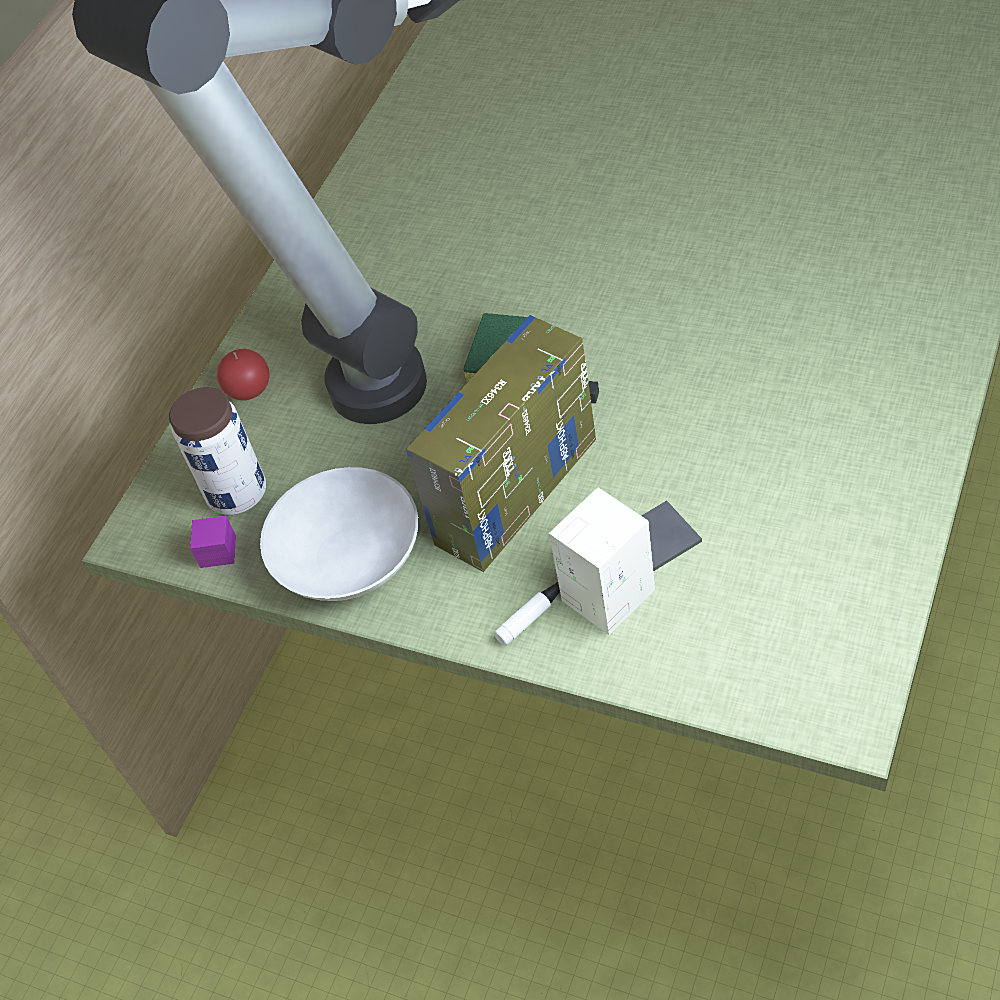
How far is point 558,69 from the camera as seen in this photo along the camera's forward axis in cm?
207.2

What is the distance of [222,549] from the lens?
160.5 cm

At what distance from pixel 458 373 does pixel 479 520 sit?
0.956 feet

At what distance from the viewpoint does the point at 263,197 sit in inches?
55.69

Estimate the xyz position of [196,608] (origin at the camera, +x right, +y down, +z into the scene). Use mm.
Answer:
(-465, 166, 2274)

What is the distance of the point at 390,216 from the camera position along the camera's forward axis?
1936 millimetres

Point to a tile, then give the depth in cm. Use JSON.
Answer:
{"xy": [669, 534], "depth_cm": 156.4}

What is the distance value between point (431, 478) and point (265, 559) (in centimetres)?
21.3

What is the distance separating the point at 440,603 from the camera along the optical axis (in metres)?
1.56

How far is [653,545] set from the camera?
5.112 feet

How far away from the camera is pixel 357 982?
218.6 centimetres

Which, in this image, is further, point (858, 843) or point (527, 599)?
point (858, 843)

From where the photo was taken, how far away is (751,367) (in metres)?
1.70

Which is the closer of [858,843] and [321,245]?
[321,245]

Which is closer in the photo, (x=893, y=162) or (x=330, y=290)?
(x=330, y=290)

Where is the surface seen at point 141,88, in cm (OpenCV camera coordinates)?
(-45.0, -51.7, 186.6)

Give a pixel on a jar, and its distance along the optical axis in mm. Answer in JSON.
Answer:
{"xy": [217, 450], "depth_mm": 1577}

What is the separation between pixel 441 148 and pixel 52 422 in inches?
24.77

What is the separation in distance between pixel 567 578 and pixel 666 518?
0.15m
